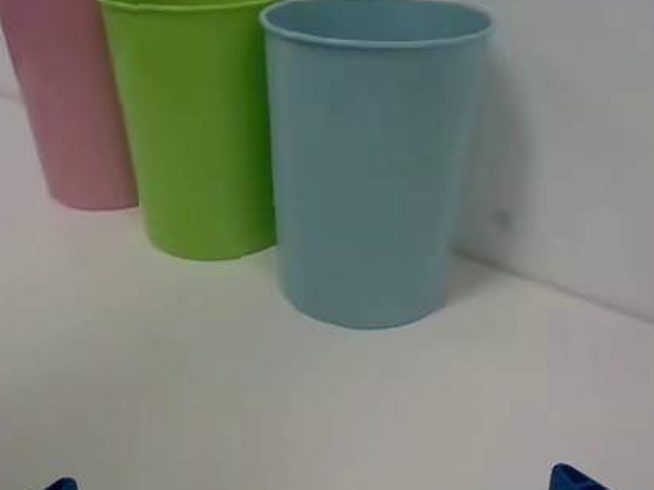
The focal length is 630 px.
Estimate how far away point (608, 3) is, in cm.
43.4
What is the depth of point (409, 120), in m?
0.406
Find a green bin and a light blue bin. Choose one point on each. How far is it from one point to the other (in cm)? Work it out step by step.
Green bin: at (190, 82), depth ≈ 49.0 cm
Light blue bin: at (372, 125), depth ≈ 40.8 cm
Gap across the image ≈ 14.7 cm
Depth gap = 49.0 - 40.8 = 8.2 cm
Straight-line distance = √(gap across the image² + depth gap²) = √(14.7² + 8.2²) = 16.8 cm
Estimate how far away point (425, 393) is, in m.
0.447
